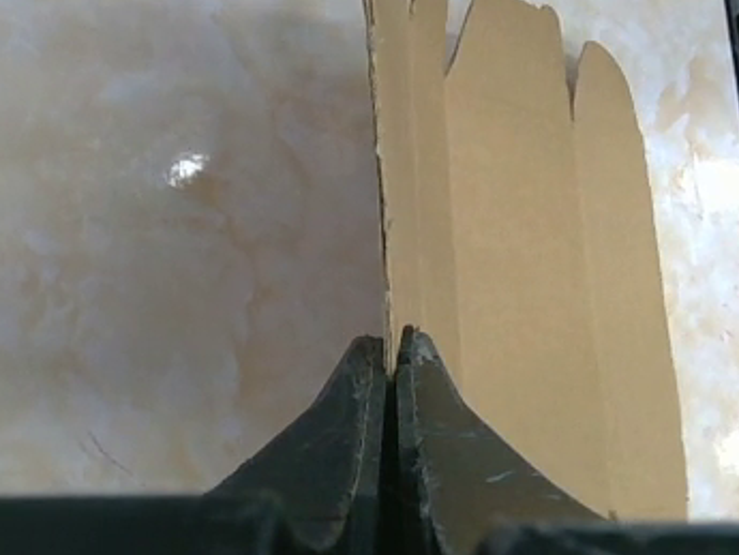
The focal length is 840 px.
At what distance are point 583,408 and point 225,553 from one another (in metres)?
0.356

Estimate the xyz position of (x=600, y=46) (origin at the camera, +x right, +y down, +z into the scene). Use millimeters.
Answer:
(116, -116, 412)

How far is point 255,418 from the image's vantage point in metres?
0.341

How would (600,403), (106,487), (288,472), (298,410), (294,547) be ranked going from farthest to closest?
(600,403), (298,410), (106,487), (288,472), (294,547)

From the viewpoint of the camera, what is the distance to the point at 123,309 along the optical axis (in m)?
0.336

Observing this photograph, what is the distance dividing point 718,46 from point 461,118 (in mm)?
161

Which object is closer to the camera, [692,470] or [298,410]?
[298,410]

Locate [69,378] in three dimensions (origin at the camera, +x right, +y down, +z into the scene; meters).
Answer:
(-0.116, 0.039, 0.327)

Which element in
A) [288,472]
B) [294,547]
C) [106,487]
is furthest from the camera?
[106,487]

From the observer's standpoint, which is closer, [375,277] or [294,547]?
[294,547]

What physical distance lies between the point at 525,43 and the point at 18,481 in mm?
291

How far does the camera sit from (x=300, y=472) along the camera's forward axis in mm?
87

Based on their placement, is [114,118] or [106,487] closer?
[106,487]

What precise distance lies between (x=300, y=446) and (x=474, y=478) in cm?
2.1

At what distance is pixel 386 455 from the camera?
0.318 feet

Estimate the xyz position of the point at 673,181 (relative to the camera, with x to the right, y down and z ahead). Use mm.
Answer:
(151, -48, 410)

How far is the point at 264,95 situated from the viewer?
1.198 feet

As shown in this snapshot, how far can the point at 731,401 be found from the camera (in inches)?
15.63

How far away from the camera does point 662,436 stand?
383 millimetres

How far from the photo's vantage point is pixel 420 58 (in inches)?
14.59

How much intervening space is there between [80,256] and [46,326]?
0.100 ft

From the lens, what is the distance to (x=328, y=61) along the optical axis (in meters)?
0.375

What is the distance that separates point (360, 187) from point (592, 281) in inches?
4.55
